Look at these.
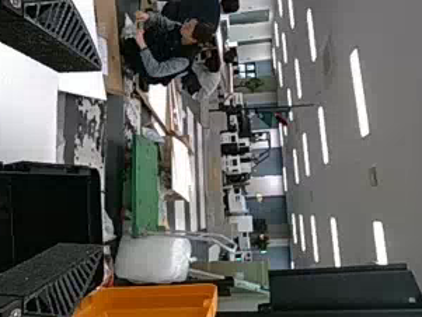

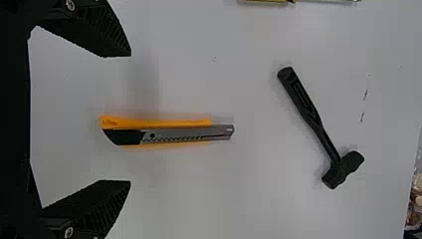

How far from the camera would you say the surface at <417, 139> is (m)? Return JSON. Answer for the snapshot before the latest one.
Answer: {"answer_m": 2.90}
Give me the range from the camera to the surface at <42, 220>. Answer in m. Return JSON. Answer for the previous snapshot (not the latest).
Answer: {"answer_m": 0.47}
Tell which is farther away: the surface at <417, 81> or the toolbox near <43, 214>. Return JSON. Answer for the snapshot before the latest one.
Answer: {"answer": "surface at <417, 81>"}
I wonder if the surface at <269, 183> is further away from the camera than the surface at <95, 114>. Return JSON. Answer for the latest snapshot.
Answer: {"answer": true}
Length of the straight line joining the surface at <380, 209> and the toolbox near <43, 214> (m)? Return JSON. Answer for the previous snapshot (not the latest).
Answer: {"answer_m": 4.20}
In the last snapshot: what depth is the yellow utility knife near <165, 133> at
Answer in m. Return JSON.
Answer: {"answer_m": 0.25}
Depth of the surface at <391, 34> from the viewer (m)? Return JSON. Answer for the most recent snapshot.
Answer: {"answer_m": 0.33}
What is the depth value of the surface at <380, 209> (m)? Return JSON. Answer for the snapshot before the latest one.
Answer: {"answer_m": 3.85}
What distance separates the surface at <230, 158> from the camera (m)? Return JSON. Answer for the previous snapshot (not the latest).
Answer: {"answer_m": 9.27}
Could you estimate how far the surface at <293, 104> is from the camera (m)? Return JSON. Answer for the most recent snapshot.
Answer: {"answer_m": 0.30}
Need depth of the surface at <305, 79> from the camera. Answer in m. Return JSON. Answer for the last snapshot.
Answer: {"answer_m": 0.30}
